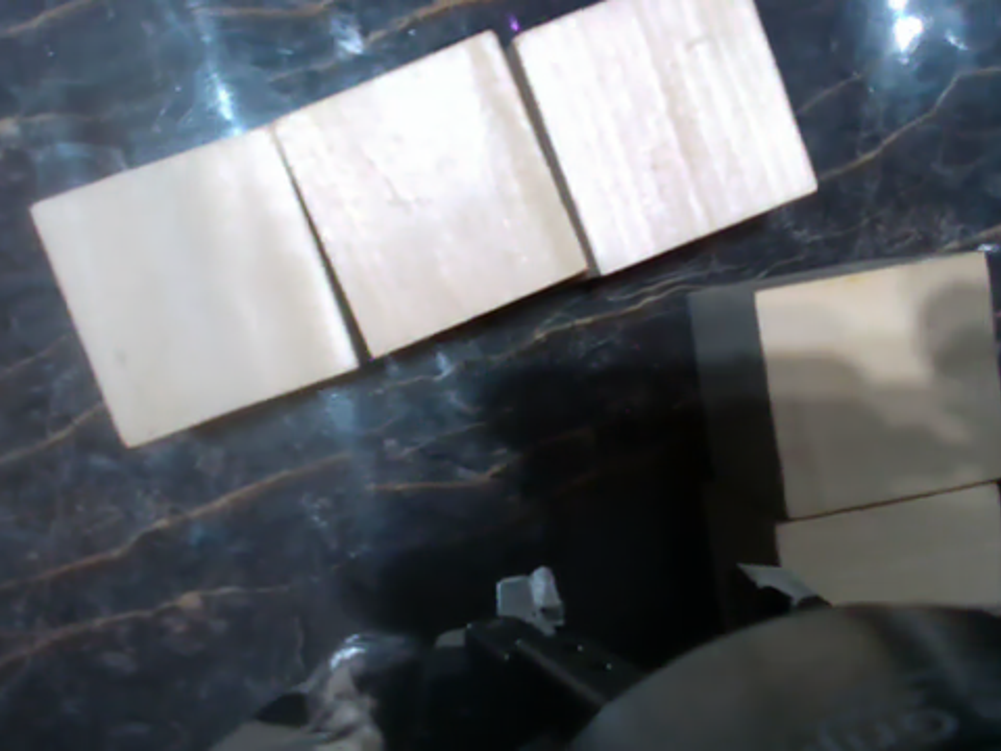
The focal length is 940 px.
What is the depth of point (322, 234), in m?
0.223
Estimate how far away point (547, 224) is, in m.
0.227
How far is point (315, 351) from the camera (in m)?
0.225
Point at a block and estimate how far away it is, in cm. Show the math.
Pixel: (413, 149)
Edges: (382, 75), (481, 314)
Apparent size = sqrt((481 - 382)^2 + (314 - 75)^2) = 259 px
Real size: about 6.0 cm
Depth = focal length * real size / apparent size = 940 * 6.0 / 259 = 21.8 cm
